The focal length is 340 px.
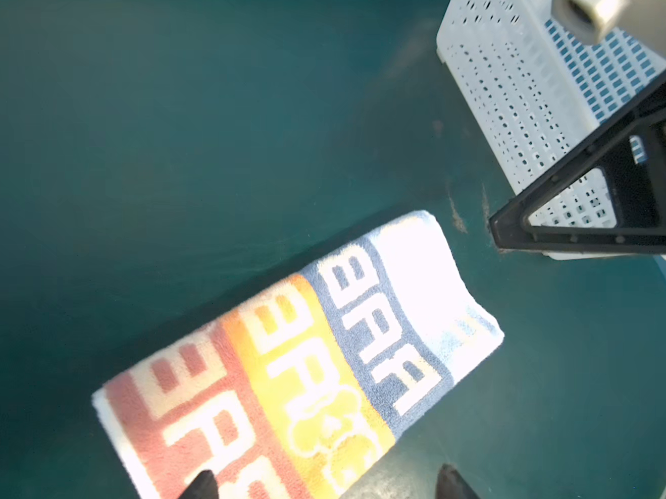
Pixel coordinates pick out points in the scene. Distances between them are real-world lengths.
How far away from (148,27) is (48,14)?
0.06 m

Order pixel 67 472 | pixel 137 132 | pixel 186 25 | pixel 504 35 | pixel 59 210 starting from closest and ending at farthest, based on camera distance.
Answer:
pixel 67 472 → pixel 59 210 → pixel 137 132 → pixel 186 25 → pixel 504 35

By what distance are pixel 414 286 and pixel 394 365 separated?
0.06 m

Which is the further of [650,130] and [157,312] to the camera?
[157,312]

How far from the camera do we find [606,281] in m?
0.40

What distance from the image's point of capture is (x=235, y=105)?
0.857ft

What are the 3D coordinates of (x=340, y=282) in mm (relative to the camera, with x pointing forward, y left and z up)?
(232, -4, -22)

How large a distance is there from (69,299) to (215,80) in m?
0.17

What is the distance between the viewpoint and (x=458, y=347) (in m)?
0.25

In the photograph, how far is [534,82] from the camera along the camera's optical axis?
0.31 metres

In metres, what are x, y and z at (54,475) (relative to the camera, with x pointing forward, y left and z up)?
(0.158, 0.136, -0.103)

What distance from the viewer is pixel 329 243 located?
260 millimetres

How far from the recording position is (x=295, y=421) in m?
0.20

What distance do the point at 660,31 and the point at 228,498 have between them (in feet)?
0.94

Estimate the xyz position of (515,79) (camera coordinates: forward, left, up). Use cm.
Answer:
(32.6, -17.0, 14.7)

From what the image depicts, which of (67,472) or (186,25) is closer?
(67,472)

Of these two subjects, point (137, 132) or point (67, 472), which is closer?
point (67, 472)

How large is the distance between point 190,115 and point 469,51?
285 mm

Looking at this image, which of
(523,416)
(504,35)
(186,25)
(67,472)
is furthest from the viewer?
(504,35)

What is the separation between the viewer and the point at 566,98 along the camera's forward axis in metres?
0.29

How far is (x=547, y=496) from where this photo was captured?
0.907 ft

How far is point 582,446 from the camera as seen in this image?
0.31 meters

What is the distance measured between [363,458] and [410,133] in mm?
265
